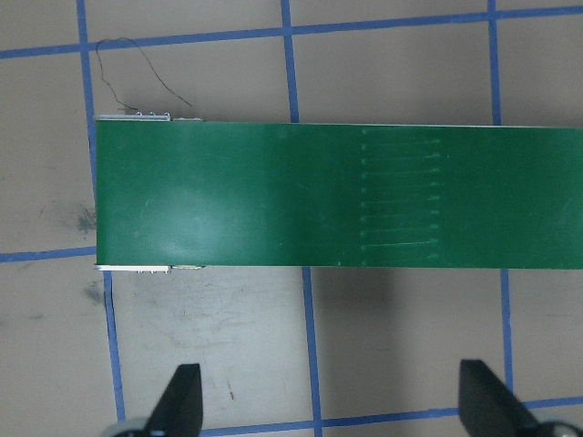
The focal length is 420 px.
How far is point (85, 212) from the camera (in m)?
0.511
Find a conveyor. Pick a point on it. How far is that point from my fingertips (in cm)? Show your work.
Where the fingertips would meet: pixel (326, 371), depth ≈ 16.0 cm
Conveyor: pixel (273, 197), depth ≈ 44.3 cm
Forward = object depth - fingertip depth = 44.3 - 16.0 = 28.3 cm
Right of the fingertips ≈ -3.5 cm
Down from the fingertips ≈ -8.0 cm
Straight-line distance = sqrt(forward^2 + right^2 + down^2) = sqrt(28.3^2 + (-3.5)^2 + (-8.0)^2) = 29.6 cm
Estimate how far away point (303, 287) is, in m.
0.518
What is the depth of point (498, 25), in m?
0.505
